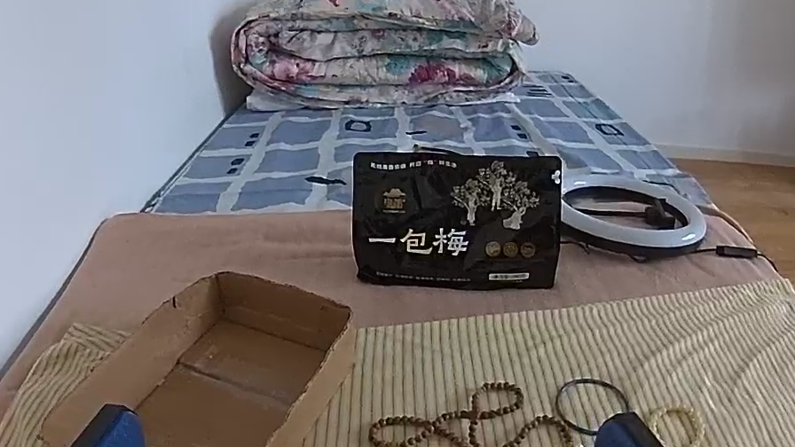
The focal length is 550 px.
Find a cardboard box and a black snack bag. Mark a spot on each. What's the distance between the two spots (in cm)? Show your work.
Cardboard box: at (231, 369), depth ≈ 50.3 cm
Black snack bag: at (433, 221), depth ≈ 60.6 cm
Difference across the image ≈ 25.1 cm
Depth difference = 60.6 - 50.3 = 10.3 cm
Total distance = sqrt(difference across the image^2 + depth difference^2) = sqrt(25.1^2 + 10.3^2) = 27.1 cm
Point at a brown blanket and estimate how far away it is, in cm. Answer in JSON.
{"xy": [137, 261], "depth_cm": 69.0}
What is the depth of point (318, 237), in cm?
73.3
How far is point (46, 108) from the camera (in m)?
0.61
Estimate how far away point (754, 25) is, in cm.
151.5
